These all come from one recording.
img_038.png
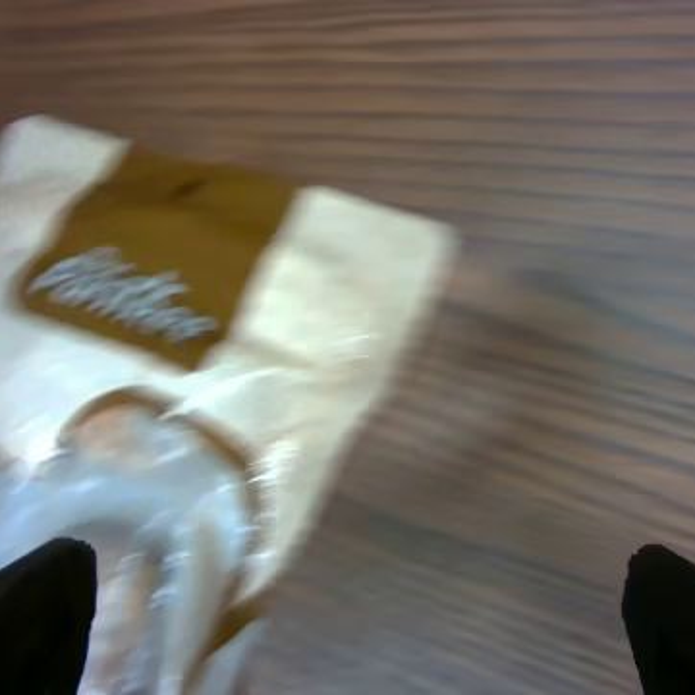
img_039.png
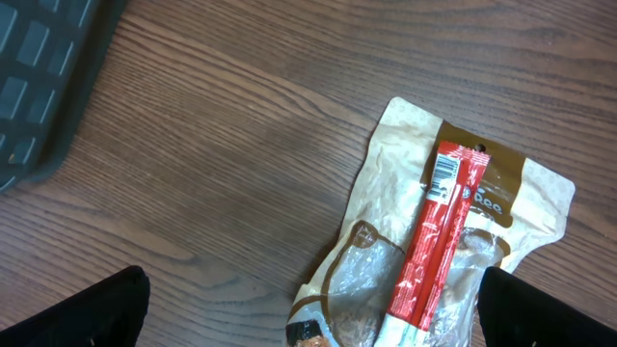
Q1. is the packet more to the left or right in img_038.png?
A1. Left.

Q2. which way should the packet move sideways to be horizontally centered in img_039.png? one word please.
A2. Left.

